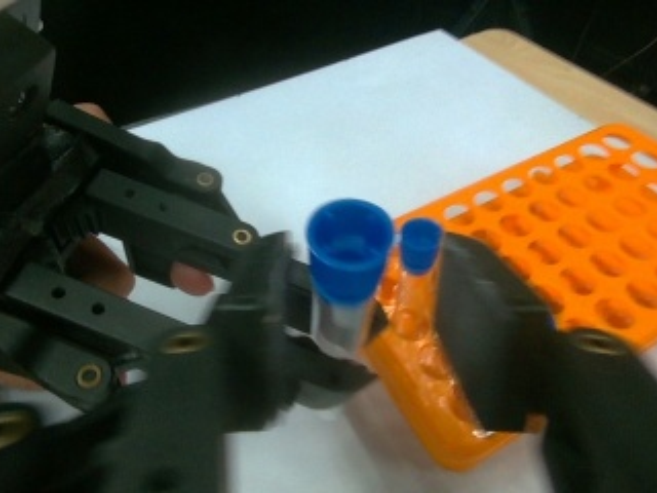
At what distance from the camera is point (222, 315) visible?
72mm

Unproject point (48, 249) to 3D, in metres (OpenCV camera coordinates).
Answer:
(-0.076, 0.001, 0.118)

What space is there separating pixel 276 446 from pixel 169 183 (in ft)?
0.522

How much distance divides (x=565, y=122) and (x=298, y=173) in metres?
0.241

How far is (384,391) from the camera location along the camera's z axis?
0.248 m

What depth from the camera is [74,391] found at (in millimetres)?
96

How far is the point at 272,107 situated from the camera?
42.8cm

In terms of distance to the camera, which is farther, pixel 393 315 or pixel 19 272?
pixel 393 315

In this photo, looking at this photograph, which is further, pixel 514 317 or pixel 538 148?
pixel 538 148

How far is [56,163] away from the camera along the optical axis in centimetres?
11.9

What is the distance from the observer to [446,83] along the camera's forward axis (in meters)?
0.442

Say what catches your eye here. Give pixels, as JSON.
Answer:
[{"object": "blue cap", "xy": [350, 247]}]

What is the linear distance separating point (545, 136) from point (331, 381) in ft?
1.155

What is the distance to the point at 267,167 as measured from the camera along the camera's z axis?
37.3cm

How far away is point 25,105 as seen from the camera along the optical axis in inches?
4.07

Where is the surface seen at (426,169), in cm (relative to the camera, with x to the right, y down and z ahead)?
(7.9, -6.2, 36.2)

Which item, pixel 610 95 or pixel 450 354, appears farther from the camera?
pixel 610 95
